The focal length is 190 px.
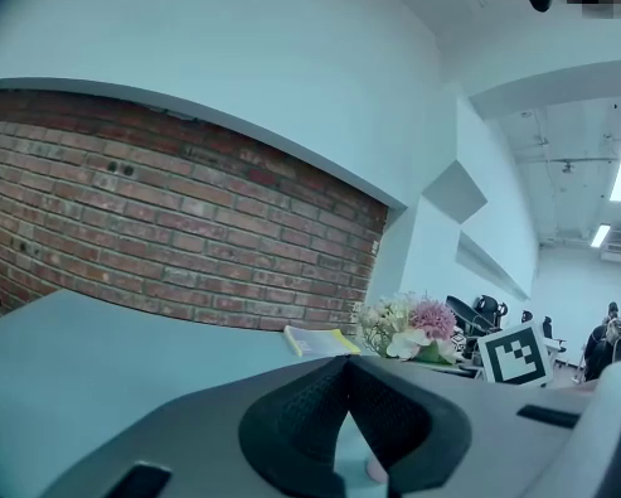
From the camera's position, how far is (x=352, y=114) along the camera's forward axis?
646 mm

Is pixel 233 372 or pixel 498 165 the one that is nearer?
pixel 233 372

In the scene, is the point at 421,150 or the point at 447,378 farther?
the point at 421,150

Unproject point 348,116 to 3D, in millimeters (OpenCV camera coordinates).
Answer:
(127, -508, 642)

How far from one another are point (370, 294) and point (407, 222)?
0.382 metres

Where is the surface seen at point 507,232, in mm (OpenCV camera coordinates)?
(2006, -213, 1346)

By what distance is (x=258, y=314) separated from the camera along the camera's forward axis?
0.703 m

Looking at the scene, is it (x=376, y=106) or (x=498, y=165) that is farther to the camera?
(x=498, y=165)

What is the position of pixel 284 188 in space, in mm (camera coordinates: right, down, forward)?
(-103, -229, 716)

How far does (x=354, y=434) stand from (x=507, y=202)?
239.3cm

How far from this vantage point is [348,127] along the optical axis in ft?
2.120

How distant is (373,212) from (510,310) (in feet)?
11.736

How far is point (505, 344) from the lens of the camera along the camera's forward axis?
0.111 meters

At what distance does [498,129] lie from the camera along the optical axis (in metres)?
1.292

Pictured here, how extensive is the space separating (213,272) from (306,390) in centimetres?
66.3

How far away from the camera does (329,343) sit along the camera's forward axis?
0.684 meters

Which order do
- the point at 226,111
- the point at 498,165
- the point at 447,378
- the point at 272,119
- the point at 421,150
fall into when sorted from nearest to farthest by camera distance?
the point at 447,378 → the point at 226,111 → the point at 272,119 → the point at 421,150 → the point at 498,165

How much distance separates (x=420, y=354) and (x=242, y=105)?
74.2 cm

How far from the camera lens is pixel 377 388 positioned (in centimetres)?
7.2

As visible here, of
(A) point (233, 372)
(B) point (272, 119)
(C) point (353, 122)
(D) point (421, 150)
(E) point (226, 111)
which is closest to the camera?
(A) point (233, 372)

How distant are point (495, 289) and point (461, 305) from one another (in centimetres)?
127.8

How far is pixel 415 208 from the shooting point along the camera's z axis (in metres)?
0.753

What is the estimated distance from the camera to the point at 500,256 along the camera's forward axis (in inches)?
50.54
